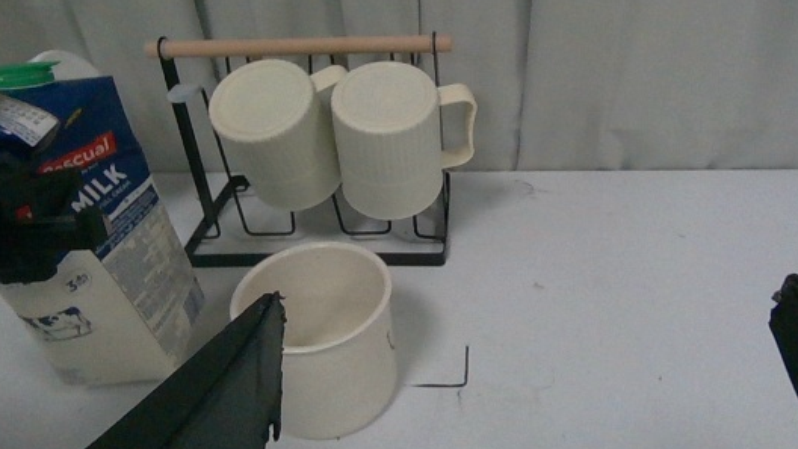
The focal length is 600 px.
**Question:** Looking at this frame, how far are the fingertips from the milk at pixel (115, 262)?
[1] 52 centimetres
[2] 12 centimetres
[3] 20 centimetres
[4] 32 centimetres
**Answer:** 4

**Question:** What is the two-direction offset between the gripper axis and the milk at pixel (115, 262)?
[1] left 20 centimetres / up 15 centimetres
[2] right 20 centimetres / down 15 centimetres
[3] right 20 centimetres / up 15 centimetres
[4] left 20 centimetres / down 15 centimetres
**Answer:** 4

